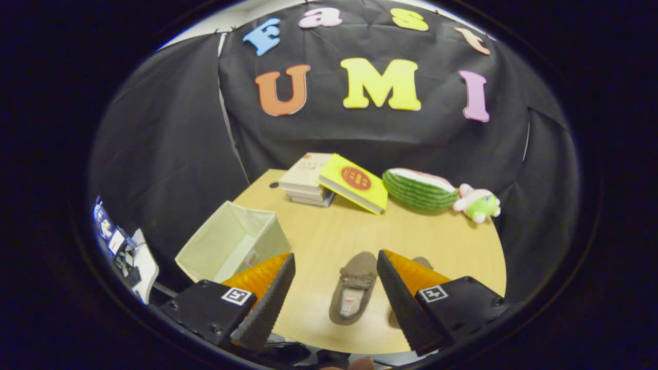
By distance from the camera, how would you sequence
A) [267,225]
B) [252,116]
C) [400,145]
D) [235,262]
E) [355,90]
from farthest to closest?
[252,116], [400,145], [355,90], [235,262], [267,225]

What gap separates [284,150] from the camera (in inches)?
36.08

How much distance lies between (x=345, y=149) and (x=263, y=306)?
821 mm

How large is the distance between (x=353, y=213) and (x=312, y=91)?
2.180 feet

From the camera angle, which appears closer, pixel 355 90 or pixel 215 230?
pixel 215 230

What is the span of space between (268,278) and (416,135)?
0.80 metres

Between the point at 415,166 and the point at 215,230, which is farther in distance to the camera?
the point at 415,166

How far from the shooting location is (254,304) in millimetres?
63

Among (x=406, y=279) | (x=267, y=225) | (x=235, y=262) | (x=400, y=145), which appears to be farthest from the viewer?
(x=400, y=145)

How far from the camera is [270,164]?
3.331 ft

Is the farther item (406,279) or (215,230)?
(215,230)

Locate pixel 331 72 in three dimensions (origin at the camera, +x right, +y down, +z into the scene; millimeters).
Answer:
(-14, -622, 583)

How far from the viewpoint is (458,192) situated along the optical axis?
25.54 inches

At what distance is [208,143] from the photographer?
0.79 metres

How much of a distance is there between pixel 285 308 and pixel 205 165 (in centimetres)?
100.4

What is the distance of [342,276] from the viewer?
11.13 inches

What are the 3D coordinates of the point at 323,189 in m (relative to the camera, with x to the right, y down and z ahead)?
(-0.041, -0.010, 0.605)

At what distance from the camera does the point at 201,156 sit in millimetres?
776

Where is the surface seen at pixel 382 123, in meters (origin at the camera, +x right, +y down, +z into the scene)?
(0.214, -0.357, 0.685)

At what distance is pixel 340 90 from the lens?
63.6 centimetres

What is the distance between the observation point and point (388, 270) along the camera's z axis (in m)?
0.11

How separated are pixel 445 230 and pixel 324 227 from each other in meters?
0.42

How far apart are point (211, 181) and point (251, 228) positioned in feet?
2.36
